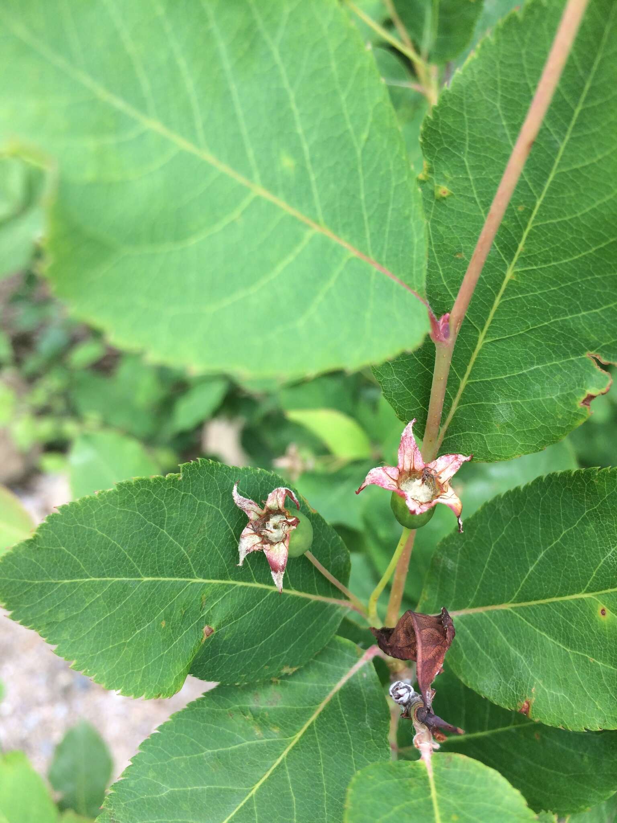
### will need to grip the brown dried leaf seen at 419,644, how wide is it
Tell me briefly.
In reality, the brown dried leaf seen at 419,644 is 1.1 cm wide.

